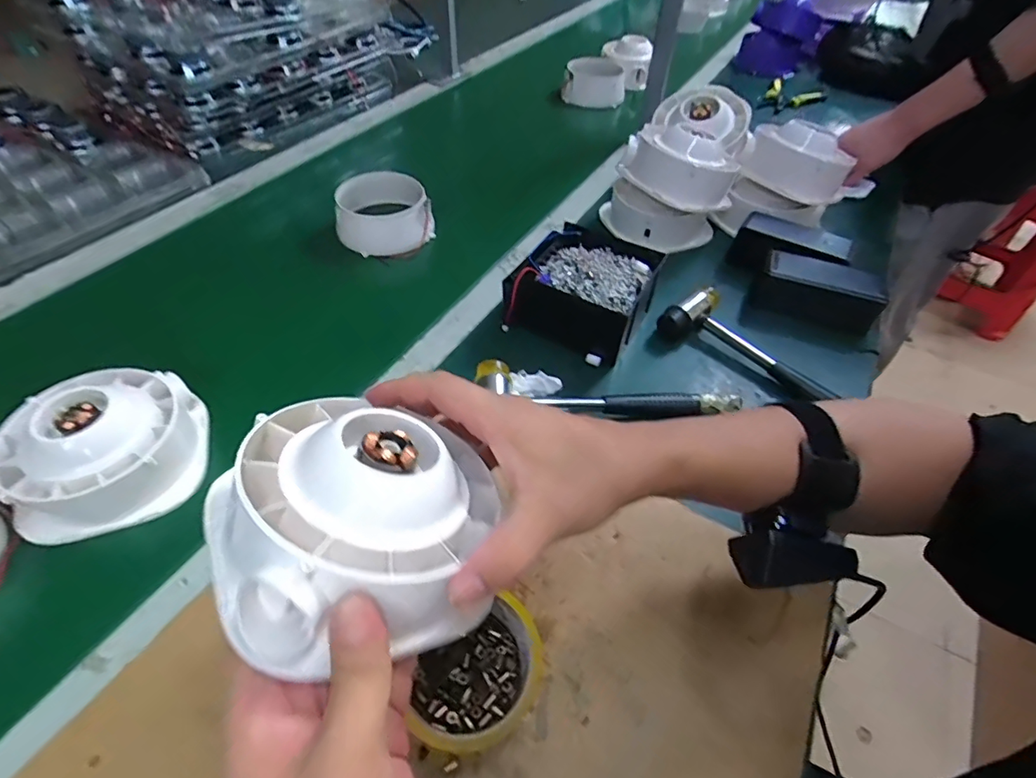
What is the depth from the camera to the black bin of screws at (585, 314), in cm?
55.4
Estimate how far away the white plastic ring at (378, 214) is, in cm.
66.1
